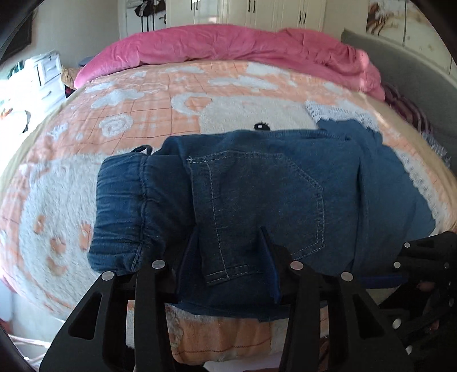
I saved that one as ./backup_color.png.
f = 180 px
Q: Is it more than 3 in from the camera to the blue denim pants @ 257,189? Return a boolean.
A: True
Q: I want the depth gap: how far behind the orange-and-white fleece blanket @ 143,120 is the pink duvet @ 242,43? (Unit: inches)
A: That's about 13.9 in.
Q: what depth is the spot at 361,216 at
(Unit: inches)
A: Roughly 5.2 in from the viewpoint.
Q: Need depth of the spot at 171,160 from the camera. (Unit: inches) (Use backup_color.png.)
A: Somewhere near 4.5 in.
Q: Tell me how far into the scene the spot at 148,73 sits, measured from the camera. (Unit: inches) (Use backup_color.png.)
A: 17.1 in or so.
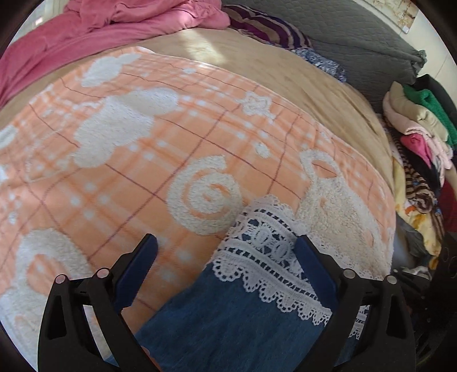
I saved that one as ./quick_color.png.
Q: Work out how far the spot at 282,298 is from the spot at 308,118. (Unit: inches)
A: About 10.2 in.
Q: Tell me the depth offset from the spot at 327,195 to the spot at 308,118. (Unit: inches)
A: by 3.0 in
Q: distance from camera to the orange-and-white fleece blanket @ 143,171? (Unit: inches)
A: Approximately 5.3 in.
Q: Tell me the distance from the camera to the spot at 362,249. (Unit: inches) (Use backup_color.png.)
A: Maybe 4.5 in.
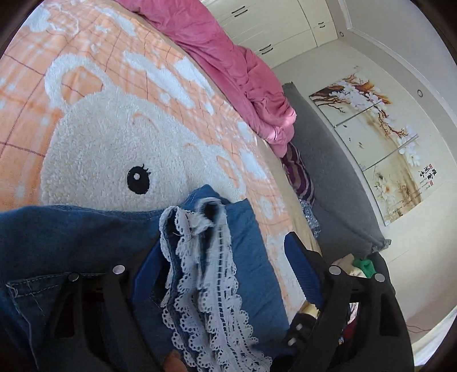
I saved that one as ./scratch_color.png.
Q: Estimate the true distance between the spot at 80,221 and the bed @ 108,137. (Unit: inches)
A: Estimated: 3.7 in.
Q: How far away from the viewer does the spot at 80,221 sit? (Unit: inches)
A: Estimated at 2.6 in.
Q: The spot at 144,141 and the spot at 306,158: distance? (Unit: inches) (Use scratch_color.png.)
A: I get 63.1 in.
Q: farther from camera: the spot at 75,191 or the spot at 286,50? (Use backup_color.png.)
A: The spot at 286,50 is more distant.
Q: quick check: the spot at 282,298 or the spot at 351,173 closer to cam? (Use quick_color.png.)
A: Looks like the spot at 282,298.
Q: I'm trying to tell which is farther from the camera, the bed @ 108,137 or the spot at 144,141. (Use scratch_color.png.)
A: The farther one is the spot at 144,141.
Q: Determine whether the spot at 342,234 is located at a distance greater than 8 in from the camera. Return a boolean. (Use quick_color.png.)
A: False
